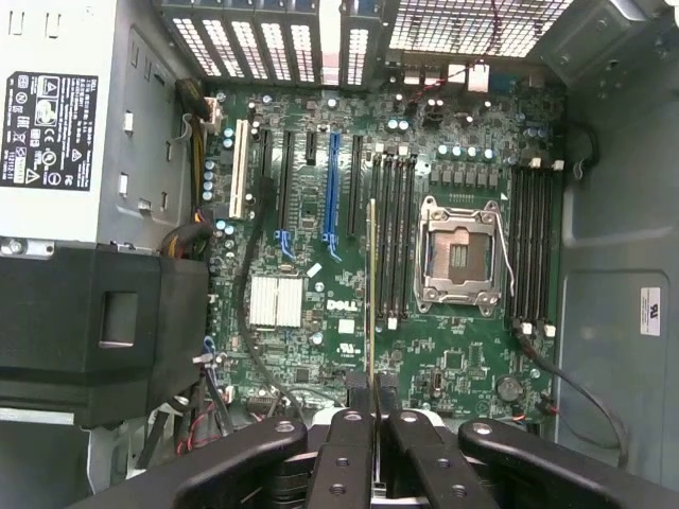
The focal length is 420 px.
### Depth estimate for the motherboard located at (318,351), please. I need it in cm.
The camera is 36.9 cm from the motherboard located at (318,351).

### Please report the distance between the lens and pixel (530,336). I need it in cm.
It's 36.7 cm away.

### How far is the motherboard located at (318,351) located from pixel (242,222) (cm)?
It's about 13.3 cm.

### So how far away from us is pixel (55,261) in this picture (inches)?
8.8 in, roughly.

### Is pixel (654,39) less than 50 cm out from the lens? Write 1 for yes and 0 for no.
1

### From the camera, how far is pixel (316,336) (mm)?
Depth: 366 mm.

